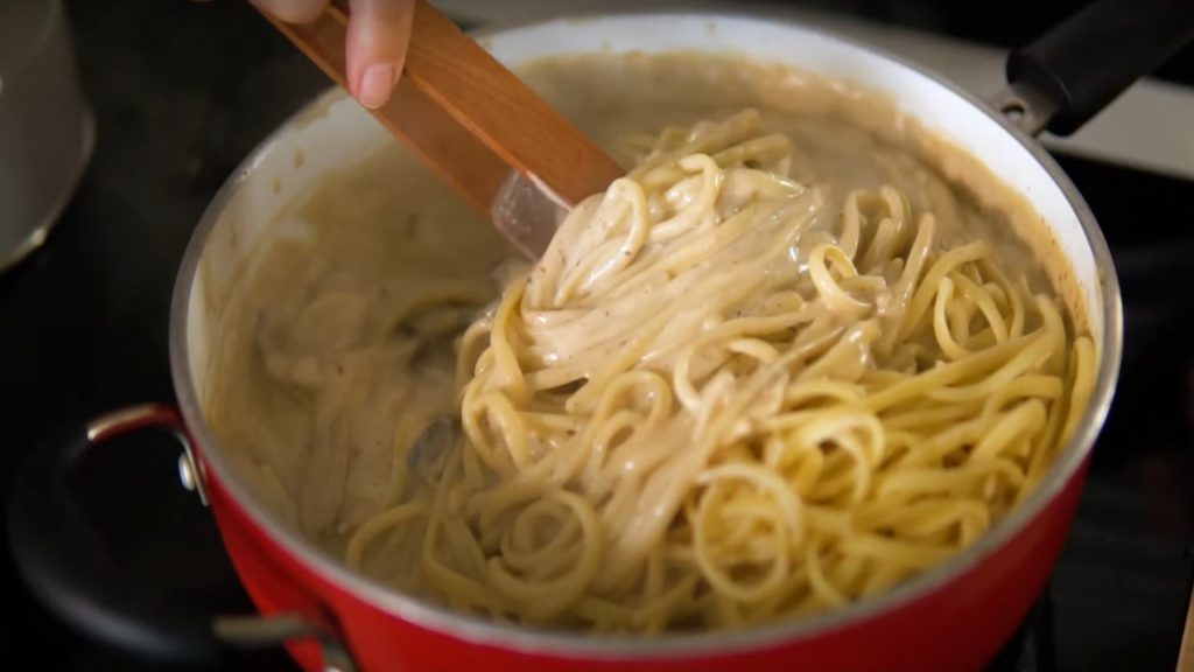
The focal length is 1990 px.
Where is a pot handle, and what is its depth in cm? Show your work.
Location: (102, 576)
Edges: (18, 476), (350, 670)
Size in the image = √((350 - 18)² + (670 - 476)²) = 385 px
Real size ≈ 10.2 cm
Depth = focal length · real size / size in the image = 1990 · 10.2 / 385 = 52.7 cm
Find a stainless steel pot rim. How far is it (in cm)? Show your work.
Location: (672, 641)
Edges: (212, 469), (1108, 404)
Size in the image = √((1108 - 212)² + (469 - 404)²) = 898 px
Real size ≈ 23.6 cm
Depth = focal length · real size / size in the image = 1990 · 23.6 / 898 = 52.3 cm
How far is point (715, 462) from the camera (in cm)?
59.0
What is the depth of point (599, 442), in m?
0.608
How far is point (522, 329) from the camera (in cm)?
65.0
